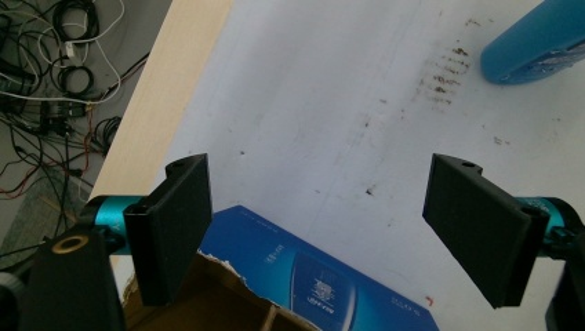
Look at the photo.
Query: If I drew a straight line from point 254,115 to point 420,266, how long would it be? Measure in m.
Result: 0.257 meters or so.
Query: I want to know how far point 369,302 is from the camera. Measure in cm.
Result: Estimated at 26.9 centimeters.
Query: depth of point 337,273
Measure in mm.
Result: Around 299 millimeters.
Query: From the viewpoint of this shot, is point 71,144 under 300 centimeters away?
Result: yes
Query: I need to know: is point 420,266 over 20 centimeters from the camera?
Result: yes
